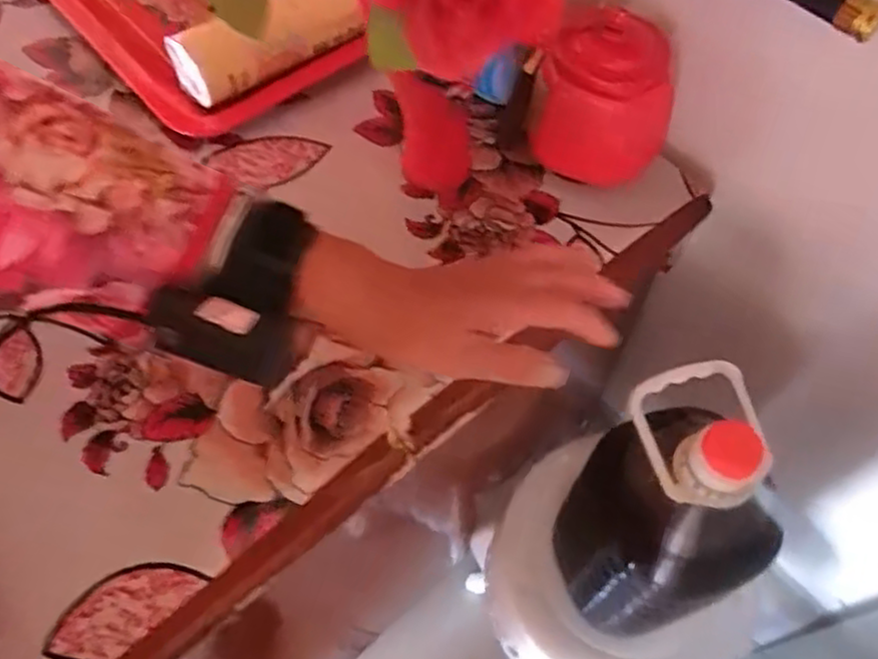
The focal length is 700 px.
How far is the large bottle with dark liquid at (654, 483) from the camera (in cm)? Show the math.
Opposite edges: (670, 369), (670, 624)
Real size ≈ 22.2 cm
Size in pixels = 624 − 369 = 255 px
Distance = focal length × real size ÷ size in pixels = 700 × 22.2 ÷ 255 = 60.9 cm
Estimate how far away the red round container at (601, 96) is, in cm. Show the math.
Opposite edges: (602, 6), (602, 188)
Real size ≈ 14.8 cm
Size in pixels = 188 − 6 = 182 px
Distance = focal length × real size ÷ size in pixels = 700 × 14.8 ÷ 182 = 56.9 cm
